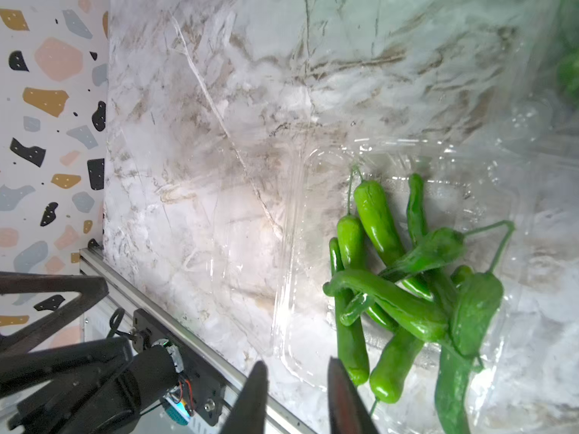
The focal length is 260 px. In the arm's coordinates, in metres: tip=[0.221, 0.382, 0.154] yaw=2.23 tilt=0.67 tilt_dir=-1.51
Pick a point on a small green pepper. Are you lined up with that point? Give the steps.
Small green pepper: at (416, 315)
Spot straight below the gripper: (371, 300)
Offset right in the picture ≈ 0.029 m
Offset up in the picture ≈ 0.004 m
Picture right, in the arm's axes = (cos(yaw), sin(yaw)) = (cos(2.23), sin(2.23)) = (-0.612, 0.790)
Picture up, in the arm's axes = (-sin(yaw), cos(yaw)) = (-0.790, -0.612)
Move = offset right * picture right + offset up * picture up = 0.029 * (-0.612, 0.790) + 0.004 * (-0.790, -0.612) = (-0.021, 0.020) m
Goal = tip + move = (0.221, 0.382) + (-0.021, 0.020) = (0.200, 0.402) m
Distance to move = sqrt((-0.021)^2 + 0.020^2) = 0.029 m
Lined up (within 0.02 m)? 0.029 >= 0.02, so no
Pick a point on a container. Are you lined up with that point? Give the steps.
Container: at (480, 186)
Spot straight below the gripper: (371, 300)
Offset right in the picture ≈ 0.054 m
Offset up in the picture ≈ 0.068 m
Picture right, in the arm's axes = (cos(yaw), sin(yaw)) = (cos(2.23), sin(2.23)) = (-0.612, 0.790)
Picture up, in the arm's axes = (-sin(yaw), cos(yaw)) = (-0.790, -0.612)
Move = offset right * picture right + offset up * picture up = 0.054 * (-0.612, 0.790) + 0.068 * (-0.790, -0.612) = (-0.087, 0.001) m
Goal = tip + move = (0.221, 0.382) + (-0.087, 0.001) = (0.134, 0.383) m
Distance to move = sqrt((-0.087)^2 + 0.001^2) = 0.087 m
Lined up (within 0.02 m)? 0.087 >= 0.02, so no
